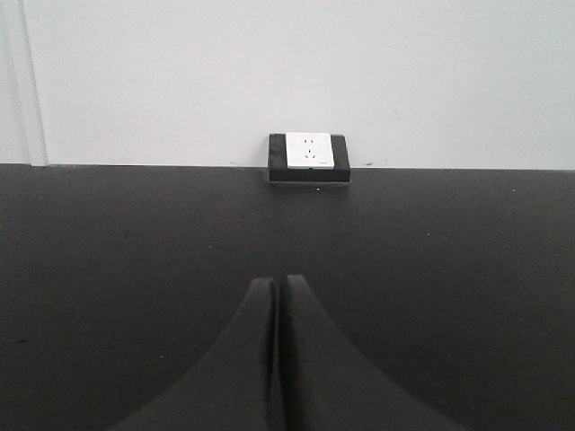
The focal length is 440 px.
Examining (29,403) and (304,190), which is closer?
(29,403)

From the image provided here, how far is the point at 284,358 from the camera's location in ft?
0.362

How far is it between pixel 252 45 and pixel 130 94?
0.242m

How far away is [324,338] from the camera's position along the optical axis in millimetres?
84

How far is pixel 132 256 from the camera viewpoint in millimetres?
527

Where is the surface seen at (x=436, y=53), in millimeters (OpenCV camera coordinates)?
(286, -260, 816)

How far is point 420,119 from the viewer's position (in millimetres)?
864

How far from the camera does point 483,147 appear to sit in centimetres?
89.3

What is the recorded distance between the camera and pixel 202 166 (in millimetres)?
872

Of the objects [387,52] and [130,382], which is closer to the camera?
[130,382]

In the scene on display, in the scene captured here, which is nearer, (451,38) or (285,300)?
(285,300)

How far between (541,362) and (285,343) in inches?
14.35

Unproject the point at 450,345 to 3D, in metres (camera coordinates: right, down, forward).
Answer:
(0.152, 0.133, 0.396)

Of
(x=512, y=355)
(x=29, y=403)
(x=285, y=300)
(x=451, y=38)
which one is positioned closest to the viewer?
(x=285, y=300)

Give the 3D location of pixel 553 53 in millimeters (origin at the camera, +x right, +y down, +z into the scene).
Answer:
(509, -264, 829)

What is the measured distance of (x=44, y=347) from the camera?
37.5cm

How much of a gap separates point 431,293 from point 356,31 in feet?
1.676

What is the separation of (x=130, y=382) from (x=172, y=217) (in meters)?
0.318

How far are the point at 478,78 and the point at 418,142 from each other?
0.515 ft

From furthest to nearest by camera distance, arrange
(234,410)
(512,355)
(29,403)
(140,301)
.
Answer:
(140,301), (512,355), (29,403), (234,410)

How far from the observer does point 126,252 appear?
0.536 m

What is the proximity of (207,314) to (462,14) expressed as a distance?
692 millimetres

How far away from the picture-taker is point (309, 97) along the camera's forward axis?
83.5cm
